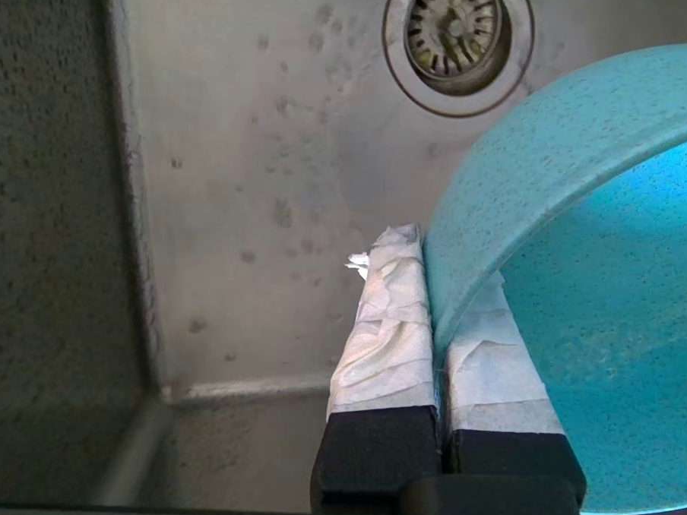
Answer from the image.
Can you tell how far point x=320, y=352 is from the camera? Answer in centimeters. Number only.
39.8
How far into the scene is the drain at x=456, y=31, counting from the camera? Answer in centimeters. Number only.
36.6
How far into the scene is the sink at x=252, y=174, counting from the camera? Answer in centimeters. Number only.
37.0
